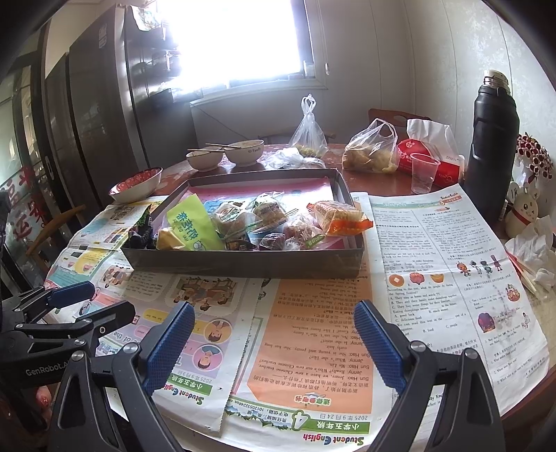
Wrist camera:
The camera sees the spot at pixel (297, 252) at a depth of 19.6 centimeters.
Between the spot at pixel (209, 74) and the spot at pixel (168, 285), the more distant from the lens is the spot at pixel (209, 74).
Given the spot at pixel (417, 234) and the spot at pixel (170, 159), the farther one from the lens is the spot at pixel (170, 159).
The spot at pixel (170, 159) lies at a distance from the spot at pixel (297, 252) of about 116.0 centimeters.
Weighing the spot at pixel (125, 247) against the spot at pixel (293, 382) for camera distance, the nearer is the spot at pixel (293, 382).
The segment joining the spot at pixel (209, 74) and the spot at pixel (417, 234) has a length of 156.5 centimeters.
